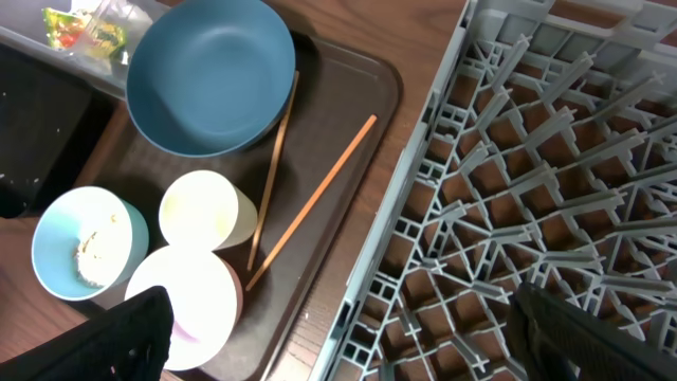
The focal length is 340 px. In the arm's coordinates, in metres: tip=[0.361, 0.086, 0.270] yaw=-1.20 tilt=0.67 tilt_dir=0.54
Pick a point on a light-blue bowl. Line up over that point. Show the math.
Light-blue bowl: pixel (76, 213)
Spot straight below the gripper: (367, 283)
Offset right in the picture ≈ -0.336 m
Offset up in the picture ≈ 0.071 m
Picture right, in the arm's axes = (cos(yaw), sin(yaw)) = (cos(-1.20), sin(-1.20)) = (0.362, -0.932)
Picture up, in the arm's axes = (-sin(yaw), cos(yaw)) = (0.932, 0.362)
Move = offset right · picture right + offset up · picture up = -0.336 · (0.362, -0.932) + 0.071 · (0.932, 0.362) = (-0.055, 0.339) m
New position = tip + move = (0.361, 0.086) + (-0.055, 0.339) = (0.306, 0.425) m
Distance to move = √((-0.055)² + 0.339²) = 0.343 m
Already lined up (within 0.02 m)? 0.343 ≥ 0.02, so no
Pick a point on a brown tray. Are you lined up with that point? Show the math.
Brown tray: pixel (349, 83)
Spot straight below the gripper: (367, 283)
Offset right in the picture ≈ -0.022 m
Offset up in the picture ≈ 0.230 m
Picture right, in the arm's axes = (cos(yaw), sin(yaw)) = (cos(-1.20), sin(-1.20)) = (0.362, -0.932)
Picture up, in the arm's axes = (-sin(yaw), cos(yaw)) = (0.932, 0.362)
Move = offset right · picture right + offset up · picture up = -0.022 · (0.362, -0.932) + 0.230 · (0.932, 0.362) = (0.206, 0.104) m
New position = tip + move = (0.361, 0.086) + (0.206, 0.104) = (0.567, 0.190) m
Distance to move = √(0.206² + 0.104²) = 0.231 m
Lined up (within 0.02 m)? 0.231 ≥ 0.02, so no
